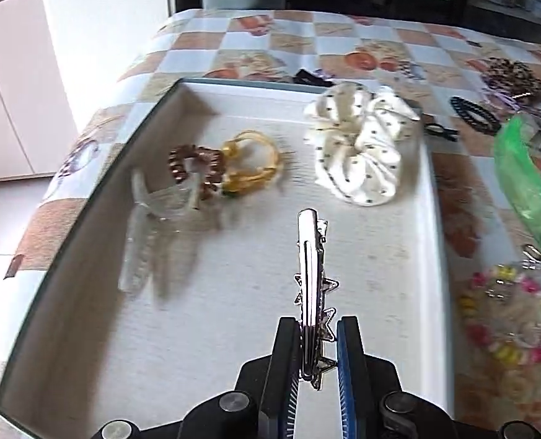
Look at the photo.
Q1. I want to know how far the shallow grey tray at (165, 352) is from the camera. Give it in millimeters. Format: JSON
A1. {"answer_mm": 188}

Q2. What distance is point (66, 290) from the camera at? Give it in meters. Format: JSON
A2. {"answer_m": 0.196}

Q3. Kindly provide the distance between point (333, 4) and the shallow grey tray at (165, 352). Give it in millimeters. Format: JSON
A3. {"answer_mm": 990}

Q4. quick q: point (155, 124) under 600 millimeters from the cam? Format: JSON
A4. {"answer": true}

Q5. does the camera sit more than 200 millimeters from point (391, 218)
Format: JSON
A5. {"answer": true}

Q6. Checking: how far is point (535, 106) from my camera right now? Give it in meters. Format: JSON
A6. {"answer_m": 0.380}

